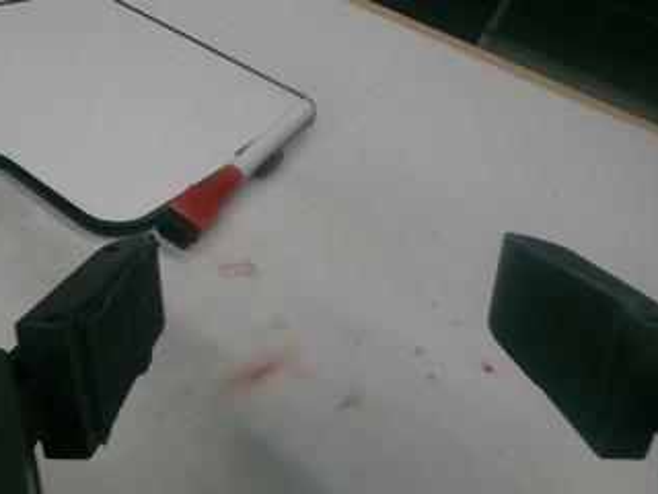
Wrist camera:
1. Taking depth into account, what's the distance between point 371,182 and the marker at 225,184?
approx. 8.3 cm
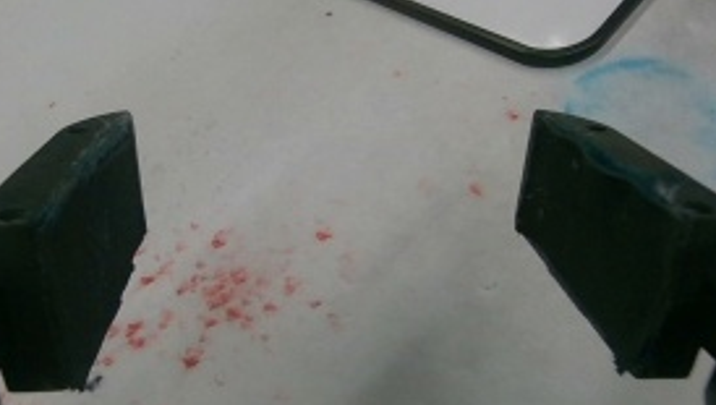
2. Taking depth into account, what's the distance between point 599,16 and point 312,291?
approx. 12.7 cm
